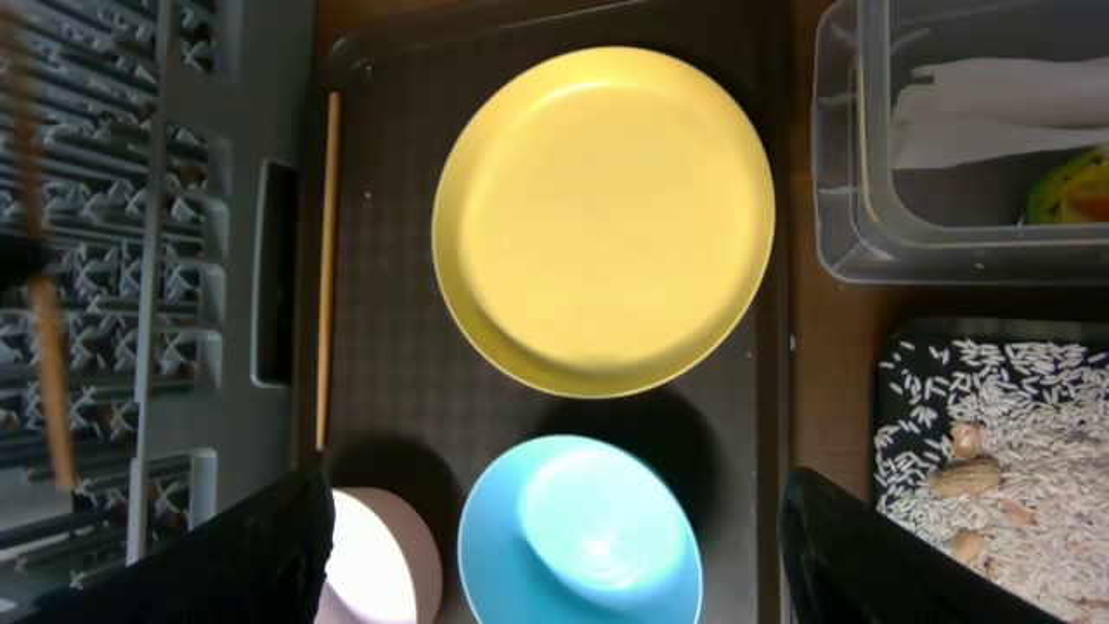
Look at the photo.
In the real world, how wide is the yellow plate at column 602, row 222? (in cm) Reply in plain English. Measured across, the yellow plate at column 602, row 222 comes to 18.4 cm.
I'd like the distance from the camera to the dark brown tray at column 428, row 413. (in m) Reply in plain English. The range from the camera to the dark brown tray at column 428, row 413 is 0.343 m.
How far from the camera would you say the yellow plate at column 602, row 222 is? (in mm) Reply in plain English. The camera sees the yellow plate at column 602, row 222 at a depth of 308 mm.
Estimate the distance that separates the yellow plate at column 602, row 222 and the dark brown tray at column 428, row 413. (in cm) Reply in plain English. The segment joining the yellow plate at column 602, row 222 and the dark brown tray at column 428, row 413 has a length of 15.5 cm.
